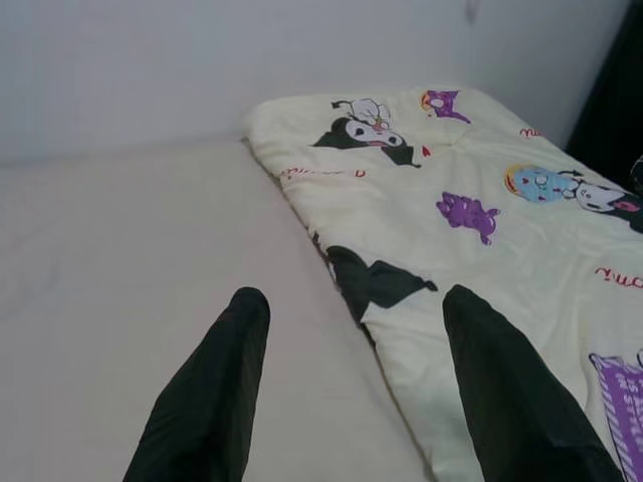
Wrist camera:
more distant of pixel (329,98) / pixel (19,311): pixel (329,98)
straight-line distance pixel (378,301) to pixel (455,160): 0.416 meters
3D distance between pixel (507,195) and pixel (77,323): 0.689 meters
point-to-point distance pixel (329,98)–pixel (433,289): 0.529 meters
